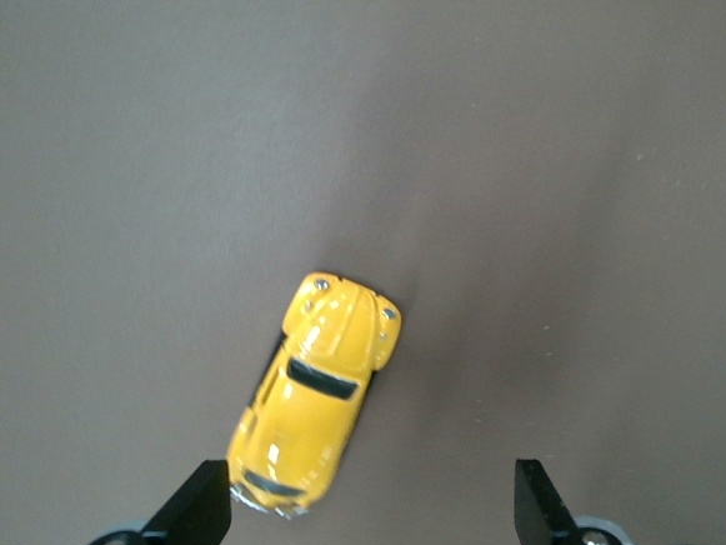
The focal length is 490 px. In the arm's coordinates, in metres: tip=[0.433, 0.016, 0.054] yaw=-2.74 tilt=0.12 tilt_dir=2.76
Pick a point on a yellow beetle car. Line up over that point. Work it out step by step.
Yellow beetle car: at (340, 329)
Going straight down, the gripper lands at: (369, 393)
Gap right in the picture ≈ -0.012 m
Gap up in the picture ≈ 0.039 m
Picture right, in the arm's axes = (cos(yaw), sin(yaw)) = (cos(-2.74), sin(-2.74)) = (-0.920, -0.391)
Picture up, in the arm's axes = (-sin(yaw), cos(yaw)) = (0.391, -0.920)
Move = gap right * picture right + gap up * picture up = -0.012 * (-0.920, -0.391) + 0.039 * (0.391, -0.920) = (0.026, -0.031) m
Goal = tip + move = (0.433, 0.016) + (0.026, -0.031) = (0.459, -0.015) m
Length of the move = sqrt(0.026^2 + (-0.031)^2) = 0.040 m
Lined up already (within 0.02 m)? 0.040 >= 0.02, so no
